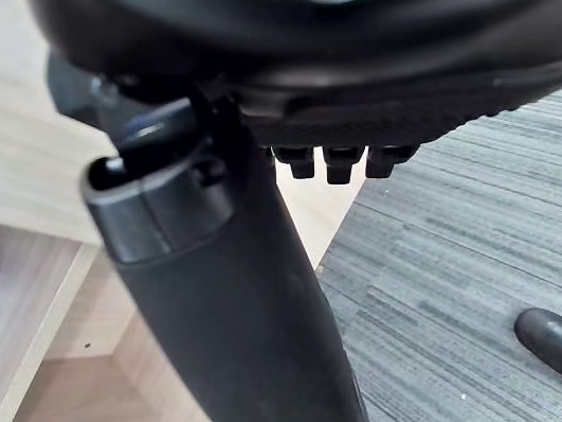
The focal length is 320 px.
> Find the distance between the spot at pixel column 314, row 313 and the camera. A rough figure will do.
It's about 6 centimetres away.
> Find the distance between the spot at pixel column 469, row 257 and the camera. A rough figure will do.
It's about 54 centimetres away.
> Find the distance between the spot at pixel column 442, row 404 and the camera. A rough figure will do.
It's about 50 centimetres away.
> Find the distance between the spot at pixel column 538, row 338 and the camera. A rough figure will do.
It's about 45 centimetres away.
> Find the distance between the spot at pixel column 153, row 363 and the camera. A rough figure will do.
It's about 74 centimetres away.
